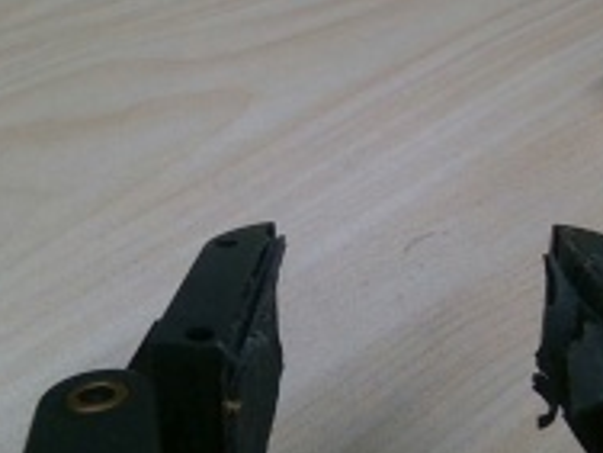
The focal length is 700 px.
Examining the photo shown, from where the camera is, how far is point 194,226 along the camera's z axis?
0.16 m

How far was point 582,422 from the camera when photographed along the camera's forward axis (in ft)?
0.27

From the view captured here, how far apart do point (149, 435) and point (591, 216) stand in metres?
0.13

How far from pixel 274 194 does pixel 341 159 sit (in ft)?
0.07

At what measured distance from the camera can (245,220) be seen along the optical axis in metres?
0.16

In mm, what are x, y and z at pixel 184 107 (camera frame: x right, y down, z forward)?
(-29, -29, 177)

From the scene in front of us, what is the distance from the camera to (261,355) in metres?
0.09

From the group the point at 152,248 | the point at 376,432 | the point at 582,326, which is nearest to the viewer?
the point at 582,326

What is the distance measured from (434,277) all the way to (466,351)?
0.061 feet

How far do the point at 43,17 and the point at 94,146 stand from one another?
0.05 m

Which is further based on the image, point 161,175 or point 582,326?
point 161,175

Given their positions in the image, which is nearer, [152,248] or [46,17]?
[152,248]

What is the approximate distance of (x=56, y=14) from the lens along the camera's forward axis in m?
0.19

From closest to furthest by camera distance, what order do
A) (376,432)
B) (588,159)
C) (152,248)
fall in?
(376,432) < (152,248) < (588,159)

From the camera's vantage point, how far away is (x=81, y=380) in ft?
0.25

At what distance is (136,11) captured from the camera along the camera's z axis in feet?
0.65

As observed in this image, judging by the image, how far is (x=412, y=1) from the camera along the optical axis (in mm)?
208

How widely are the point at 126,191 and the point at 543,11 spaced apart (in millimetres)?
137

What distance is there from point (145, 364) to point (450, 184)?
109 mm

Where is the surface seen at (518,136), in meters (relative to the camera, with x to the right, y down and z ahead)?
(0.057, -0.024, 0.179)

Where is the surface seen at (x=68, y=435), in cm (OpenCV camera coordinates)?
(-2.2, 2.0, 6.7)

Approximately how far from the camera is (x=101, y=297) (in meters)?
0.15

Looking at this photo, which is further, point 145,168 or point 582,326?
point 145,168
